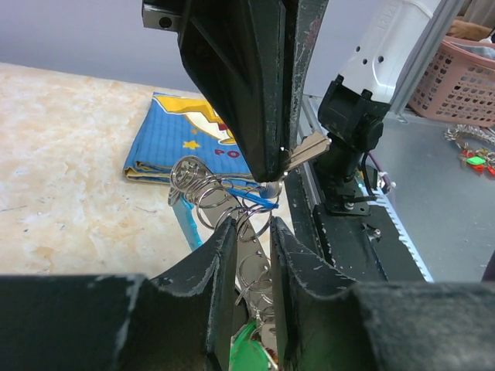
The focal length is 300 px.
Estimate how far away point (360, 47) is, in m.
0.374
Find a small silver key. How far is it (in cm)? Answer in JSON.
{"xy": [315, 144], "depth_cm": 11.5}
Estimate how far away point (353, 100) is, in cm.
39.5
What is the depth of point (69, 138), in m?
0.447
